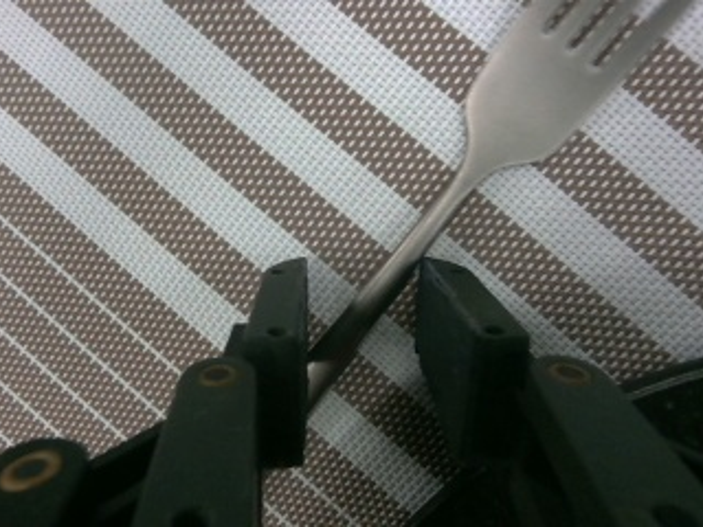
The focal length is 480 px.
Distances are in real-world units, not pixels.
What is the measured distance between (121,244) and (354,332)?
0.220ft

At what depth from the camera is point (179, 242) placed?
12.1 centimetres

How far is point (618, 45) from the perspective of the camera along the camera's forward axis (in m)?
0.096

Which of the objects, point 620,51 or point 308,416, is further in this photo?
point 308,416

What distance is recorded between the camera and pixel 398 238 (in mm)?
113

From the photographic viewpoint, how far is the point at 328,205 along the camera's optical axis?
0.379 feet

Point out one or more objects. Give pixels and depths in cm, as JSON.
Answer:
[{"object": "smooth steel fork", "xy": [473, 165], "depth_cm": 10.7}, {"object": "woven striped placemat", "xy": [80, 220], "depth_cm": 12.2}]

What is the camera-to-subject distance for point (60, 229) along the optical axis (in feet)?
0.404

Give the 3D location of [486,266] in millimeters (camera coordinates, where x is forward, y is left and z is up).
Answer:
(113, -31, -1)

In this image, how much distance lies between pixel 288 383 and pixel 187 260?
0.210 ft

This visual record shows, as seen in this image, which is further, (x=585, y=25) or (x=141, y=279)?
(x=141, y=279)

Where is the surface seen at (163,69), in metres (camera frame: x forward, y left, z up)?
(0.115, 0.046, 0.048)

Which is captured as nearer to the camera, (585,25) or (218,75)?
(585,25)

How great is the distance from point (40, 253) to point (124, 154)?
0.037 m

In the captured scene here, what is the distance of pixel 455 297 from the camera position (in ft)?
0.256

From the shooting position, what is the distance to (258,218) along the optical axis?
11.8 cm

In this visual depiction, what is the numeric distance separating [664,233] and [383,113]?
0.068 metres

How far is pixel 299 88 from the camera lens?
113 millimetres
